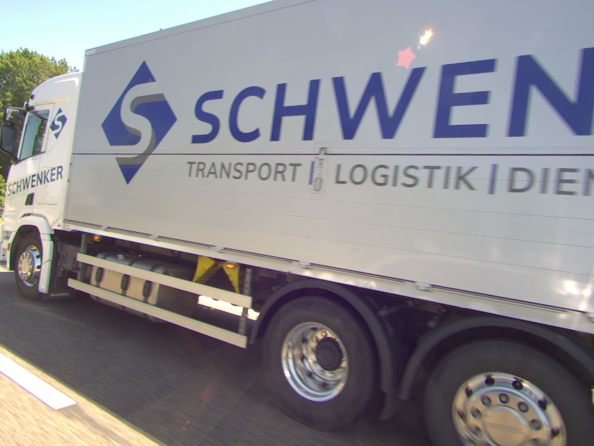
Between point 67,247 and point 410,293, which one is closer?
point 410,293

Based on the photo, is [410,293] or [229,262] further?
[229,262]

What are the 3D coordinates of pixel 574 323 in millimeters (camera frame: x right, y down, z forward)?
(1521, 530, 1993)

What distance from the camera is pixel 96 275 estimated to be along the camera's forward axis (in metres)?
4.54

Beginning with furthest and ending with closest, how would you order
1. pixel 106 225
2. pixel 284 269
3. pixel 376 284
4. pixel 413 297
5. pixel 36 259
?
pixel 36 259
pixel 106 225
pixel 284 269
pixel 376 284
pixel 413 297

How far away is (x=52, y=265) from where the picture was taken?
16.9ft

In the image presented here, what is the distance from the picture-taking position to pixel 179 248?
3.80 metres

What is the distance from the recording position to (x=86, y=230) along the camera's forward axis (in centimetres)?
471

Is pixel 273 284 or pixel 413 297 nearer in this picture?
pixel 413 297

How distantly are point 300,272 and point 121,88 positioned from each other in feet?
11.4

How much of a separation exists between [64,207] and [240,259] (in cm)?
310

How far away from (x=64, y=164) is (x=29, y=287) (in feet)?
8.84

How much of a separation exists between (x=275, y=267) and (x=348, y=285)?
2.27 feet

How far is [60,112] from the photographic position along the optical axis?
5.63 meters

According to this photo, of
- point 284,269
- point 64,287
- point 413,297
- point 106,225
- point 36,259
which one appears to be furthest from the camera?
point 36,259

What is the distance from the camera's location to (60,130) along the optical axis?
544cm

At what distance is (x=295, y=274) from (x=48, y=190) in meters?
4.41

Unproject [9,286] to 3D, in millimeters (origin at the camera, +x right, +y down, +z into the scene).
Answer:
(-4951, 1053, 6302)

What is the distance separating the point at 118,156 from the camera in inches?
174

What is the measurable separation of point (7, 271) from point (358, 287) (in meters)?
8.10

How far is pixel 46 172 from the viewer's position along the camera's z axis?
5.48 m

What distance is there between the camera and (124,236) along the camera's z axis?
4294 millimetres

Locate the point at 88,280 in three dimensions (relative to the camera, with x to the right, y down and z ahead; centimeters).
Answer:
(-264, 70, 461)
